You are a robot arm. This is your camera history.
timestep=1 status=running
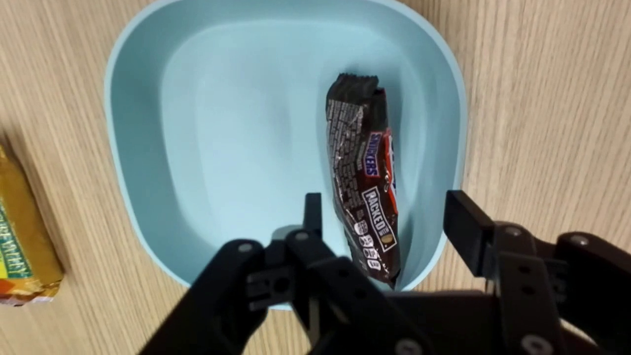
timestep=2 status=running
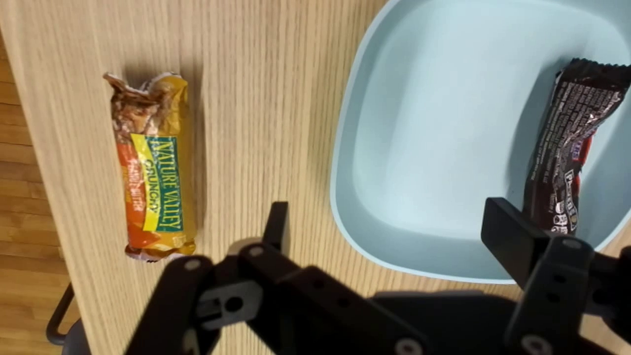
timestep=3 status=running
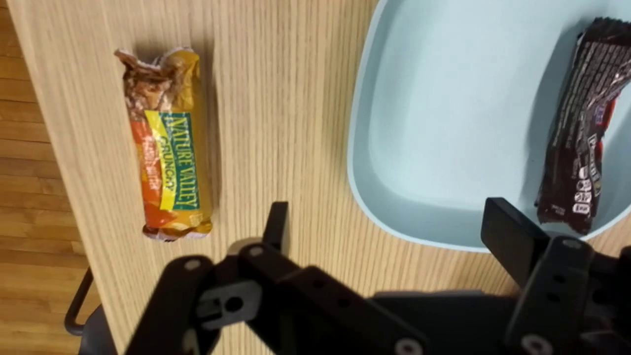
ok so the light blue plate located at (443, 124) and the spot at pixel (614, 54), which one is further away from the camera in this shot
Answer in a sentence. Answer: My answer is the light blue plate located at (443, 124).
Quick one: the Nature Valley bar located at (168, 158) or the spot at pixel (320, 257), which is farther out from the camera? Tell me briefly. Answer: Farther: the spot at pixel (320, 257)
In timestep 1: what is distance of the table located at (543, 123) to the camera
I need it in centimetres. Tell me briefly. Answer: Looks like 19.9 centimeters.
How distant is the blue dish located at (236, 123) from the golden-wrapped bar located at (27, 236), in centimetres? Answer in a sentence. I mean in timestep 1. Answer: I'd say 16.7 centimeters.
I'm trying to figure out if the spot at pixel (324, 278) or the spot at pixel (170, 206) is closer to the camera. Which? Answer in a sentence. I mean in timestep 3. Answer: Pretty sure it's the spot at pixel (324, 278).
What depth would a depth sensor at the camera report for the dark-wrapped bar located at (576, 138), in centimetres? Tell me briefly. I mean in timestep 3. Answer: About 19.9 centimeters.
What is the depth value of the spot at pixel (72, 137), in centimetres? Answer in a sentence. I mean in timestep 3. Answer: I'd estimate 23.6 centimeters.
